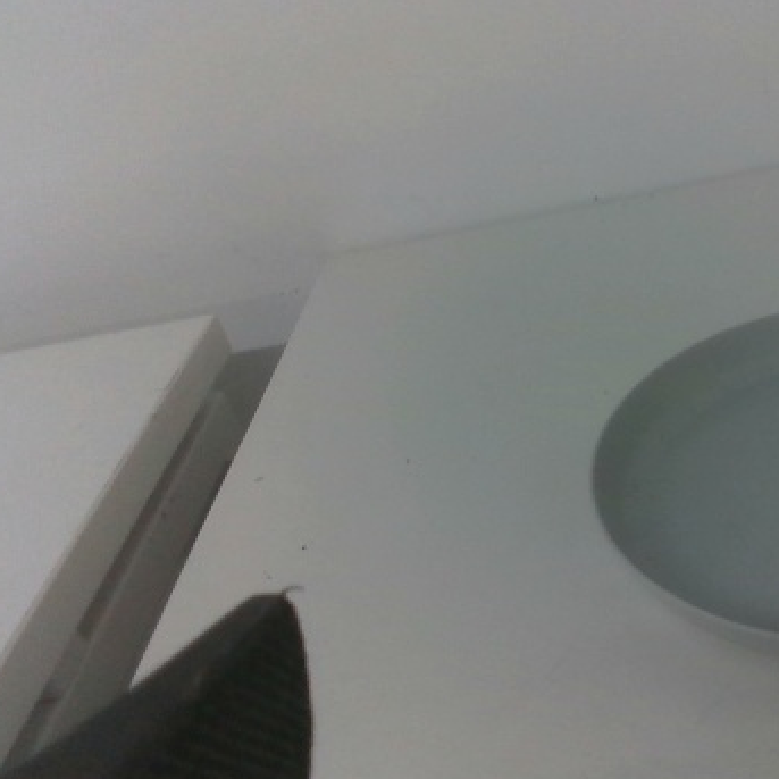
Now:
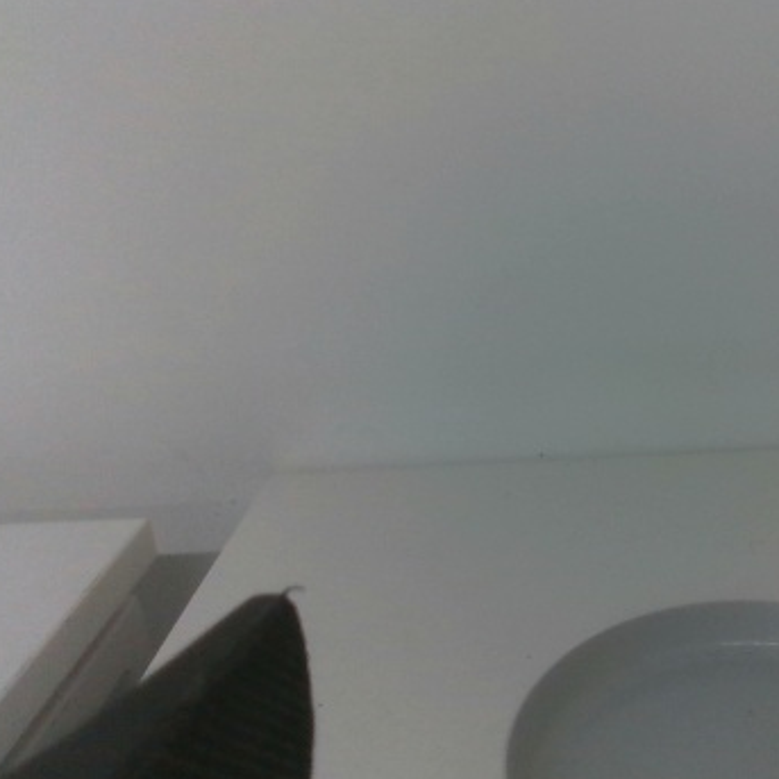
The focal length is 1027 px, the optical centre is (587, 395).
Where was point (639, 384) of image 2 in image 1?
[690, 101]
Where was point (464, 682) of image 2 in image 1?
[543, 424]
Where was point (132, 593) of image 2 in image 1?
[213, 388]
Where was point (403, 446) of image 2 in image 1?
[452, 207]
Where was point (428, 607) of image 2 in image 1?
[498, 360]
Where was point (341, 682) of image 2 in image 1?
[422, 440]
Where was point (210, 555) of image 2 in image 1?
[277, 349]
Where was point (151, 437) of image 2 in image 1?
[200, 235]
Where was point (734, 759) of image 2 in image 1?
out of view
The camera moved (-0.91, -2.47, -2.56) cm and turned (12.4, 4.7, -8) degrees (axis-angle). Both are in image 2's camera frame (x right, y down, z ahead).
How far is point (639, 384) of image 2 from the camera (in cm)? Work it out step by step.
Match in image 1: (690, 101)
Lens distortion: small
With the camera's turn undone = (690, 101) rotated by (-12.4, -4.7, 8) degrees = (626, 342)
Parallax in y = 342 - 384 = -42 px
Pixels from centre = 342 - 395 = -53 px
Depth = (focal length × move down - pixels from centre × move ahead) / parallax = (1027 × (-2.47) - (-53) × (-2.56)) / (-42) = (-2536.69 - 135.68) / (-42) = -2672.37 / (-42) = 63.6 cm
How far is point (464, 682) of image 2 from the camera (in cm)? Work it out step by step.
Match in image 1: (543, 424)
Lens distortion: small
With the camera's turn undone = (543, 424) rotated by (-12.4, -4.7, 8) degrees = (436, 639)
Parallax in y = 639 - 682 = -43 px
Pixels from centre = 639 - 395 = 244 px
Depth = (focal length × move down - pixels from centre × move ahead) / parallax = (1027 × (-2.47) - 244 × (-2.56)) / (-43) = (-2536.69 - (-624.64)) / (-43) = -1912.05 / (-43) = 44.5 cm
